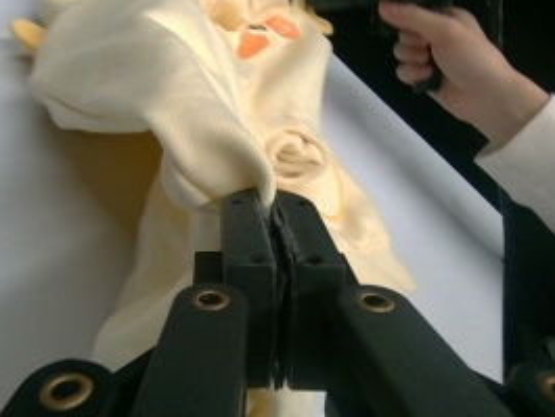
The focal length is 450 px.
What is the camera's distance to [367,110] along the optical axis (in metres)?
0.51

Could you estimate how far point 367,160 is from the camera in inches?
16.31

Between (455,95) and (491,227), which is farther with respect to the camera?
(491,227)

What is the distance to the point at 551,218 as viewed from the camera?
1.369ft

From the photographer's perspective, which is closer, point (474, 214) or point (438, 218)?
point (438, 218)

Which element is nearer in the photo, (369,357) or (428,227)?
(369,357)

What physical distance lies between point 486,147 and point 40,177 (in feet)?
1.26

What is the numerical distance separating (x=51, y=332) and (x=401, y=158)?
1.307ft

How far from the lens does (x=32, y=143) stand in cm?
18.1

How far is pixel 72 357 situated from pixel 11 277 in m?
0.03

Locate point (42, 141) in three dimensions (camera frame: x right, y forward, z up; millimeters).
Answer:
(-101, 184, 29)

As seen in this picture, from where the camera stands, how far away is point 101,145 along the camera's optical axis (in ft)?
0.68

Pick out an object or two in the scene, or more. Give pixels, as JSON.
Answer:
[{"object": "cloth", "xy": [179, 82]}]

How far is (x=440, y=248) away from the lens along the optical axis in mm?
391

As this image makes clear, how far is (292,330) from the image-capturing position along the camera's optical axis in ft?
0.27

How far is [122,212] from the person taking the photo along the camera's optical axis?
0.19 metres

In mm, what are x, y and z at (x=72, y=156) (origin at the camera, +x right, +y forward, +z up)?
(-91, 191, 23)

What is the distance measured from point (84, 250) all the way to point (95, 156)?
0.05 metres
